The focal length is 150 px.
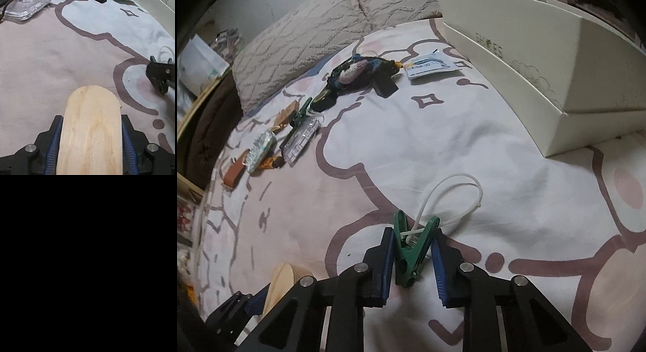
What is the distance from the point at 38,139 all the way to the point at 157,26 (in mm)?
285

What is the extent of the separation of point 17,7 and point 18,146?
20.1 cm

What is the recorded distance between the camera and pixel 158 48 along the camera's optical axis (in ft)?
0.720

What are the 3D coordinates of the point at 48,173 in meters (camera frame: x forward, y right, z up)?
(0.069, -0.021, -0.046)

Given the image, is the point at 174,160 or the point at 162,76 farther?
the point at 162,76

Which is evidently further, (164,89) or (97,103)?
(164,89)

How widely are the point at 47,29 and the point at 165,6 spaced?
244 millimetres

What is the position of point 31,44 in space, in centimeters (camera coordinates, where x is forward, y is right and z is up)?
(16.6, -6.6, 5.0)

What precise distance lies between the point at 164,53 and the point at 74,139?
0.649 ft

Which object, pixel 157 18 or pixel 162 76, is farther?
pixel 157 18

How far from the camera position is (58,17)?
20.4 centimetres

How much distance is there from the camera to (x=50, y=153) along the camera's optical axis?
0.079 meters

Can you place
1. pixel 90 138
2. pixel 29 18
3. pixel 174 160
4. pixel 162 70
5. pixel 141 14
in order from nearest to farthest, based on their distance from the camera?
pixel 174 160 < pixel 90 138 < pixel 162 70 < pixel 29 18 < pixel 141 14

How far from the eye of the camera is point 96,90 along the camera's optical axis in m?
0.119

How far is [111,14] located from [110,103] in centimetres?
18.8

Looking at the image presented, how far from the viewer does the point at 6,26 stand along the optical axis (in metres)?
0.179

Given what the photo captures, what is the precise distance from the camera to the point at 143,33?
0.760 feet

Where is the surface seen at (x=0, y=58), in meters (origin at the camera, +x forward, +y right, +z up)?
(0.146, -0.096, 0.030)

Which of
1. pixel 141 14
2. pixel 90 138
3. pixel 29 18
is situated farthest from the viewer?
pixel 141 14

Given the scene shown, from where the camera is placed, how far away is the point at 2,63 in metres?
0.143

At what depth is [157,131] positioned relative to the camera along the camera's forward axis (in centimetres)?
13.7

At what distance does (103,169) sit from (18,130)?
0.239 ft

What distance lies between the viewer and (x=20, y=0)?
20.6 cm
